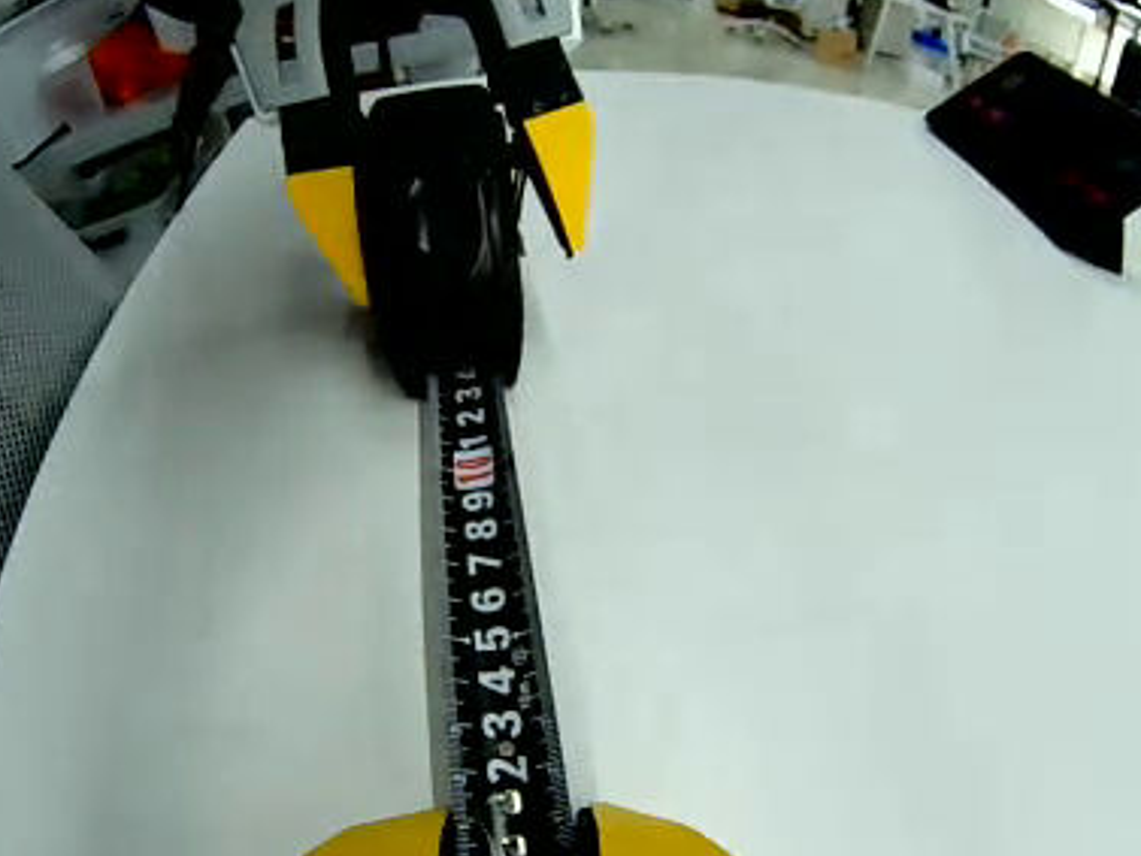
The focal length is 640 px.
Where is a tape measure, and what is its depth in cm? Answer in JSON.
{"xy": [500, 760], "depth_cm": 12.2}
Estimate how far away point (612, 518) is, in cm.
17.5
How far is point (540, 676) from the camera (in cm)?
13.4
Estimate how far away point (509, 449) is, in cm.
17.7
